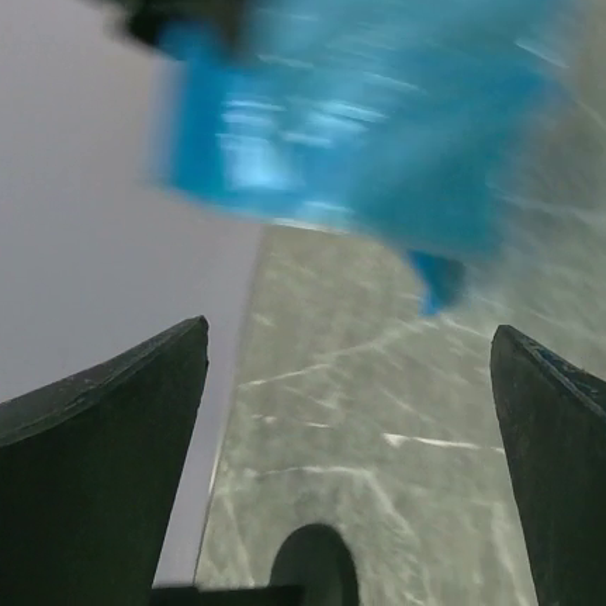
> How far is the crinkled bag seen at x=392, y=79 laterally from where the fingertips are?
Right by 0.013 m
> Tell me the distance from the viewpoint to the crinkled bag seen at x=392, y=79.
0.221 m
